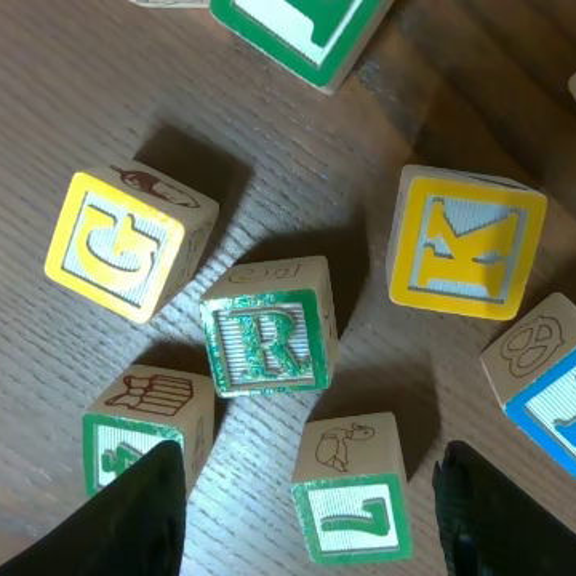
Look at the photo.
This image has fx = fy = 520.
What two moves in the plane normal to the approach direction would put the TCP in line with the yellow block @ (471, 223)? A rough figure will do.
Right by 0.04 m, up by 0.03 m.
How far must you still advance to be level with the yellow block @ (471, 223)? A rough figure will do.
0.04 m.
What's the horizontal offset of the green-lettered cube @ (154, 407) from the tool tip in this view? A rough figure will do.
Left by 0.04 m.
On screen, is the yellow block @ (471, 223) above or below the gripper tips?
Above.
